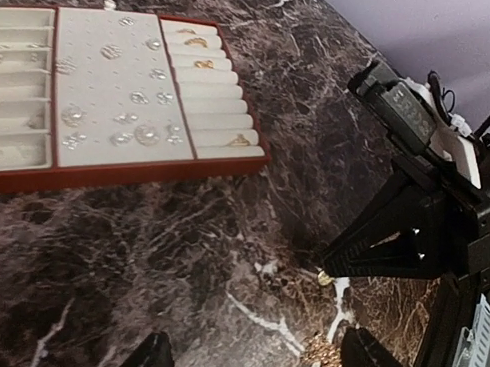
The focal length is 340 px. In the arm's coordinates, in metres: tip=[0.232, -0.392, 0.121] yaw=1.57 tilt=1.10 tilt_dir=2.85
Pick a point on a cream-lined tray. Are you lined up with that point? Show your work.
Cream-lined tray: pixel (89, 97)
Going straight down, the gripper lands at: (164, 357)
Error right in the picture ≈ -0.078 m
Error up in the picture ≈ 0.148 m
Picture right, in the arm's axes = (cos(yaw), sin(yaw)) = (cos(1.57), sin(1.57)) = (0.001, 1.000)
Picture up, in the arm's axes = (-sin(yaw), cos(yaw)) = (-1.000, 0.001)
Move = error right × picture right + error up × picture up = -0.078 × (0.001, 1.000) + 0.148 × (-1.000, 0.001) = (-0.148, -0.078) m
Target = tip + move = (0.232, -0.392) + (-0.148, -0.078) = (0.084, -0.470) m
Distance to move = √((-0.148)² + (-0.078)²) = 0.167 m
Lined up (within 0.02 m)? 0.167 ≥ 0.02, so no
